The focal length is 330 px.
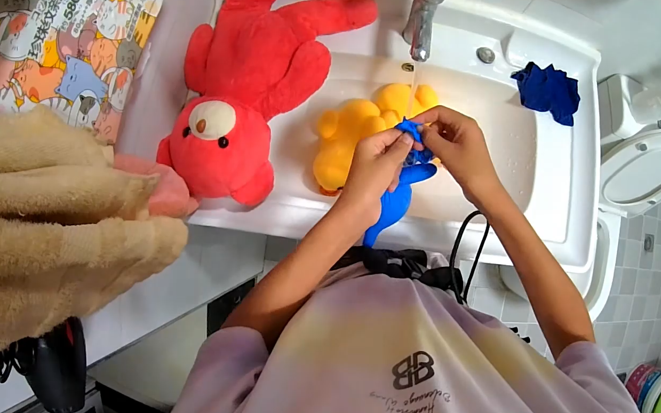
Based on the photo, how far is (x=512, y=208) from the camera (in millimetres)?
290

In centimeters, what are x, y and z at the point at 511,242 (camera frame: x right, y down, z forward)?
(18.3, 3.6, 29.6)

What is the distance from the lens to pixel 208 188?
49.2 centimetres

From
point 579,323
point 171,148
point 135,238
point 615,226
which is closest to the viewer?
point 135,238

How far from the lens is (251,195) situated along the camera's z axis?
51.9 centimetres

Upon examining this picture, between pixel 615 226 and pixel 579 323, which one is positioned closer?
pixel 579 323

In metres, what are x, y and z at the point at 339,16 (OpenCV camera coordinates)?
(0.009, -0.322, 0.489)

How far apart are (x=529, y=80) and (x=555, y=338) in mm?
482

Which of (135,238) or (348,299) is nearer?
(135,238)

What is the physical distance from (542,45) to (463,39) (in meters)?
0.17

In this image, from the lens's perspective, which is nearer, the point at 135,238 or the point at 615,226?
the point at 135,238

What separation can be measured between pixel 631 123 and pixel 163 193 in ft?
3.05

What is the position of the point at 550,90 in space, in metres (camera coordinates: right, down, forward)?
(0.423, -0.233, 0.508)

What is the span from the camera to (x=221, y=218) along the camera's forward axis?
543 millimetres

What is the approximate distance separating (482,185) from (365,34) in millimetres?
430

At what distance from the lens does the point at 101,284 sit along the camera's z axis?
182 mm

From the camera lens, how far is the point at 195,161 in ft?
1.53

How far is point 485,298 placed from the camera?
3.762 ft

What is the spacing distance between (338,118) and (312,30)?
0.17 metres

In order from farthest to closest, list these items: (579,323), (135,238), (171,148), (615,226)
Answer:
1. (615,226)
2. (171,148)
3. (579,323)
4. (135,238)

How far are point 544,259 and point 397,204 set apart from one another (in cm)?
19.4

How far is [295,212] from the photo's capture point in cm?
54.0

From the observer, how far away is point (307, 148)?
0.65 m
